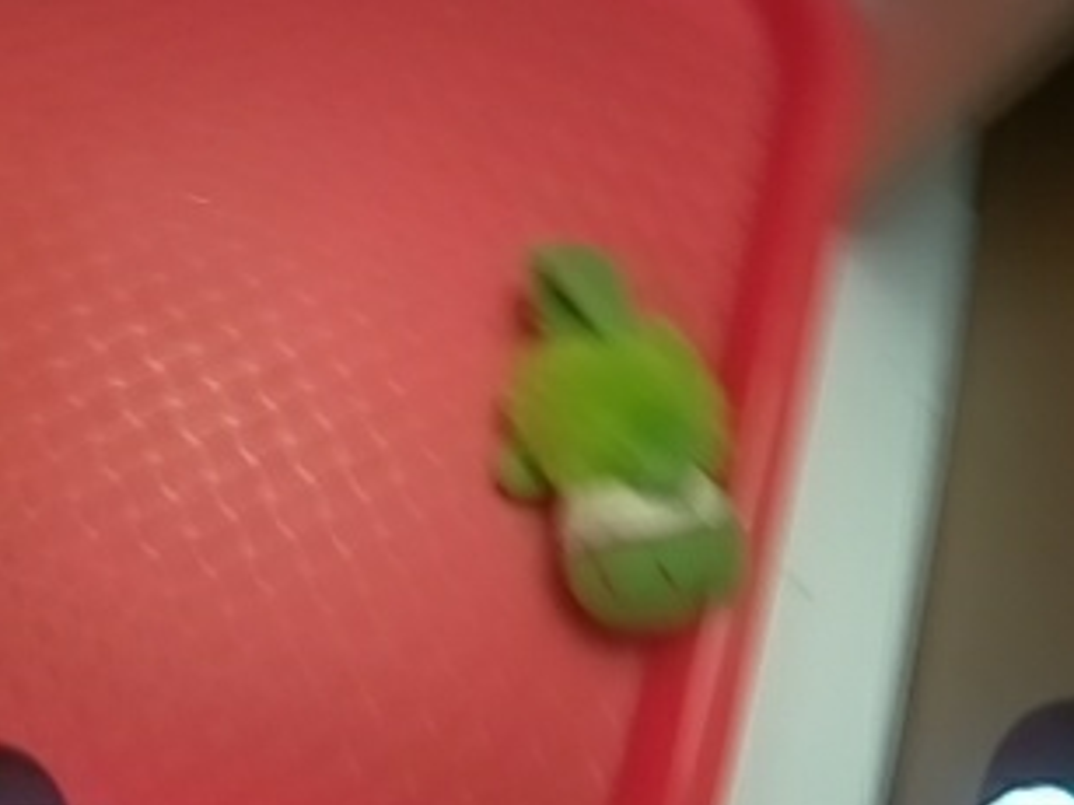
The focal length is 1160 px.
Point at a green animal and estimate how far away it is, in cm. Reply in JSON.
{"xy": [613, 411], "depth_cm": 23.0}
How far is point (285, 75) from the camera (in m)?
0.255
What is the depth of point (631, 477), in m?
0.227
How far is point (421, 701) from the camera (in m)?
0.227
